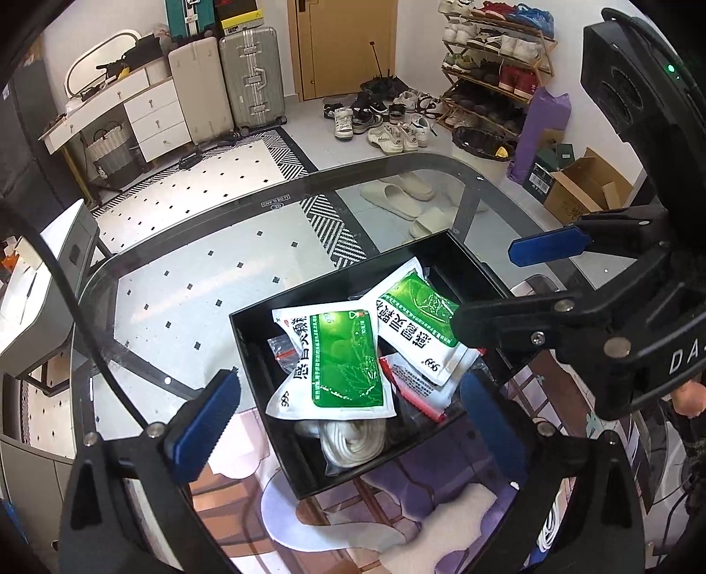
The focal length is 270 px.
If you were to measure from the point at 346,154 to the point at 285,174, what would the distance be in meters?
0.325

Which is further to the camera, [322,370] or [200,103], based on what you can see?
[200,103]

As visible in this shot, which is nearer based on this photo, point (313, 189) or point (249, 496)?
point (249, 496)

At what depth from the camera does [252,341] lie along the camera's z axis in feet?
0.558

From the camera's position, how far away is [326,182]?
0.384m

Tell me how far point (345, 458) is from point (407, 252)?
15.0 cm

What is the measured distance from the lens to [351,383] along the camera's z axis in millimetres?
146

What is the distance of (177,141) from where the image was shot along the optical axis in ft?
4.107

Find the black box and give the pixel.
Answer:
(247, 349)

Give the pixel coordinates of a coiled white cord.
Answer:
(353, 442)

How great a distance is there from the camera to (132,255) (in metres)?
0.307

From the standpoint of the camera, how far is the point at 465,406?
105 millimetres

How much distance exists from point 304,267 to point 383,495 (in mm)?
729

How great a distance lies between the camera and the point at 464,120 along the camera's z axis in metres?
1.388

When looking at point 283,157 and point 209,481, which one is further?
point 283,157

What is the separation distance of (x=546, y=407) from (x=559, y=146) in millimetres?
1350

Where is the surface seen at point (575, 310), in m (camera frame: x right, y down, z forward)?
(0.062, 0.005, 0.056)

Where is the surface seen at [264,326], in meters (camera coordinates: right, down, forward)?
(-0.059, 0.022, 0.176)

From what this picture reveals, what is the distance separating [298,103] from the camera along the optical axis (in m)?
1.767
